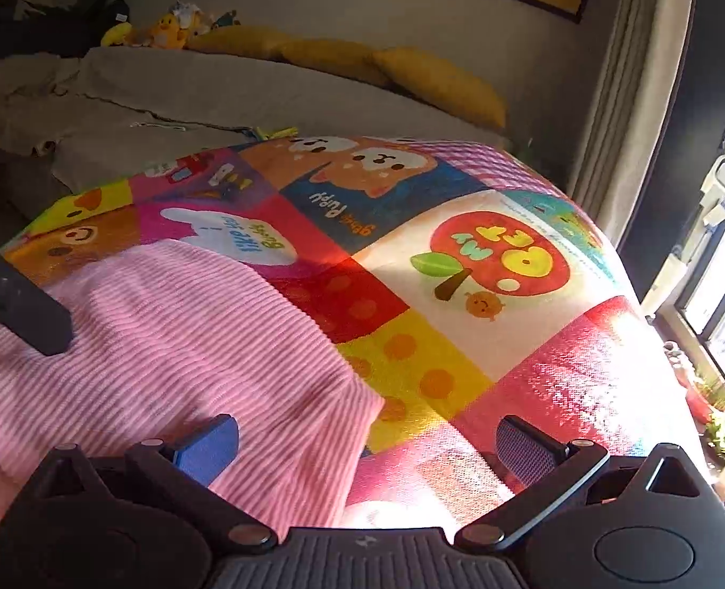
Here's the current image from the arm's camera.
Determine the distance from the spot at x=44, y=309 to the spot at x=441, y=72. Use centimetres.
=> 113.0 centimetres
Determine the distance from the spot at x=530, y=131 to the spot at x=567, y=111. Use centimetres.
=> 17.7 centimetres
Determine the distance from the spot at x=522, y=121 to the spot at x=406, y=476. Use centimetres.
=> 122.7 centimetres
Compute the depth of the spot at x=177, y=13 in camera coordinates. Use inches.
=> 52.3 inches
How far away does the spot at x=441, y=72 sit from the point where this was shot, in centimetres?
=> 97.8 centimetres
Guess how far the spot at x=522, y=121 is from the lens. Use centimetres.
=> 111.1 centimetres
